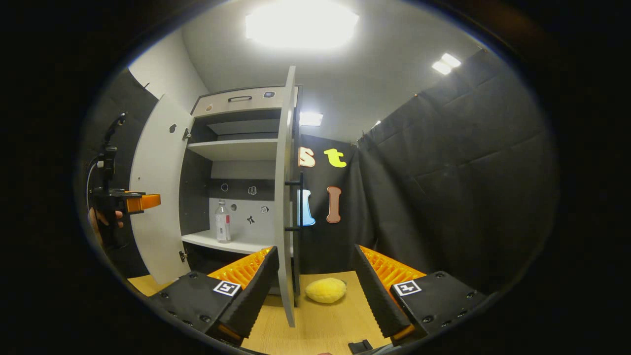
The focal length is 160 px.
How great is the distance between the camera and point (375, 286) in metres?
0.076

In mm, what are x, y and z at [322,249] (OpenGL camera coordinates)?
(53, -577, -1064)

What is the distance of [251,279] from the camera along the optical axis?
8.4 centimetres

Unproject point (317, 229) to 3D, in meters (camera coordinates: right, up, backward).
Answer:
(0.020, -0.398, -1.090)

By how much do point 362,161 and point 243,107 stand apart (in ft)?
3.790

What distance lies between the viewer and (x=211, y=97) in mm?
548

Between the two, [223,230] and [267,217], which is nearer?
[223,230]

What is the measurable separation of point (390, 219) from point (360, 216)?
27.8cm

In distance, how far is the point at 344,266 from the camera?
105.0 cm

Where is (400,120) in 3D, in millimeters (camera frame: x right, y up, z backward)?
(613, 492, -933)

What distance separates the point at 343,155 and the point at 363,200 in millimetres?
521

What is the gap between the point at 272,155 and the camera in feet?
2.372

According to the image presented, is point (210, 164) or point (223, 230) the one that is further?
point (210, 164)

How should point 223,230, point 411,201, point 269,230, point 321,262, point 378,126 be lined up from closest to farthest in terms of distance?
1. point 223,230
2. point 269,230
3. point 411,201
4. point 321,262
5. point 378,126

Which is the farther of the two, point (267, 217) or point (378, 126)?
point (378, 126)

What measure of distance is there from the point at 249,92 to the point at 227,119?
0.575 ft

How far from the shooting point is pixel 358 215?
1231 millimetres

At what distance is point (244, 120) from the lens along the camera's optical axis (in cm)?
63.4

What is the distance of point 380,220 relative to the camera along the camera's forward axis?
107.6 centimetres

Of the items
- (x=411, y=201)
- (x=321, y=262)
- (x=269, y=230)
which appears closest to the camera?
(x=269, y=230)

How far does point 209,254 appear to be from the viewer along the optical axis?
61.9cm

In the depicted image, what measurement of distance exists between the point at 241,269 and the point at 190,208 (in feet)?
2.224

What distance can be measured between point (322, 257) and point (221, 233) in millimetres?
803
